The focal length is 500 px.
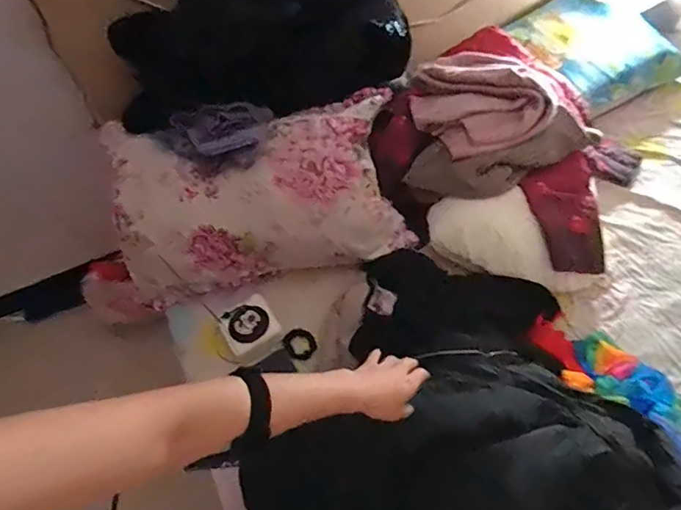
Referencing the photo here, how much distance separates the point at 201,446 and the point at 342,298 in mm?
676

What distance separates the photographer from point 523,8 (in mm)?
1434

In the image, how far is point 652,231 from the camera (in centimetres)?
112.2

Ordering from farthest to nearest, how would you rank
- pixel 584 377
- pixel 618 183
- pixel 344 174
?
pixel 618 183 > pixel 344 174 > pixel 584 377

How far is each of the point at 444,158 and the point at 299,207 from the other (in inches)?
13.69

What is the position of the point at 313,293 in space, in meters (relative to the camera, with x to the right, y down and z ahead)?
(-0.058, 0.085, 1.106)

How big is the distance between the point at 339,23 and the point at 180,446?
0.964m

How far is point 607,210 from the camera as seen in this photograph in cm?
116.1

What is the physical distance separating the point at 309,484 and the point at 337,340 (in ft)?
1.170

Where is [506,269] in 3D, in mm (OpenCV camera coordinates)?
(351, 31, 1039)

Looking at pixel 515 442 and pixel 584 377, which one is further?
pixel 584 377

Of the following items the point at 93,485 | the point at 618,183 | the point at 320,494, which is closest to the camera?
the point at 93,485

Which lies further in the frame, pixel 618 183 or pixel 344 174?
pixel 618 183

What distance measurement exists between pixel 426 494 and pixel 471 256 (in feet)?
1.798

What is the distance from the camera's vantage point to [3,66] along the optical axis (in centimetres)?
104.5

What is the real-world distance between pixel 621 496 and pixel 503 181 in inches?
25.10

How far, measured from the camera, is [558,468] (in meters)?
0.637

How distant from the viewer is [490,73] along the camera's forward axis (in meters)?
1.070

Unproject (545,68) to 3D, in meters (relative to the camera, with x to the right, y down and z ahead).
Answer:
(0.531, -0.483, 1.264)

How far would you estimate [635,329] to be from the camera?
1.005m

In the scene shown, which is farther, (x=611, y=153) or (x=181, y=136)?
(x=611, y=153)

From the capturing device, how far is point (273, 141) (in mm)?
1016

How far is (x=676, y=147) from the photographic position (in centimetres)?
126.7
